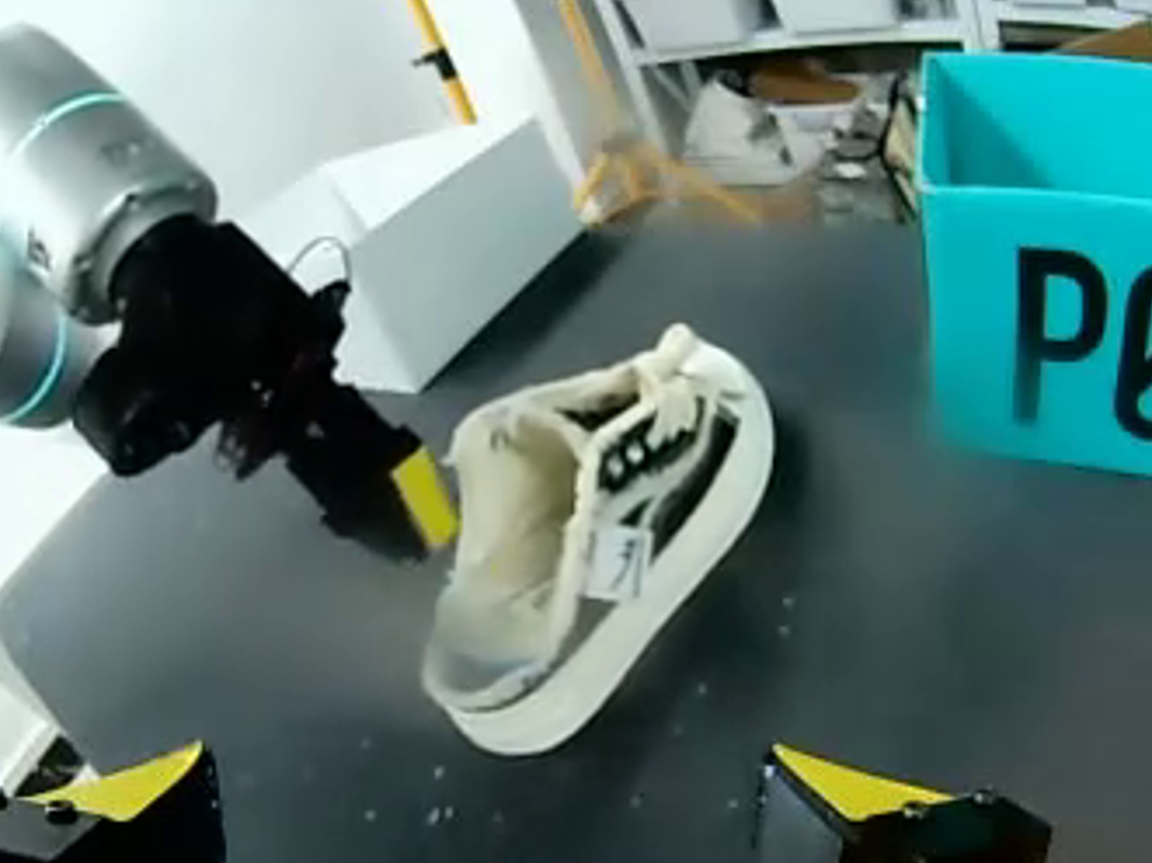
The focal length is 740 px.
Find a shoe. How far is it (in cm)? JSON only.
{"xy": [579, 586], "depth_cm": 31.3}
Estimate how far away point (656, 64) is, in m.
2.184
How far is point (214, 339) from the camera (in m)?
0.276
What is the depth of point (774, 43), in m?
1.769
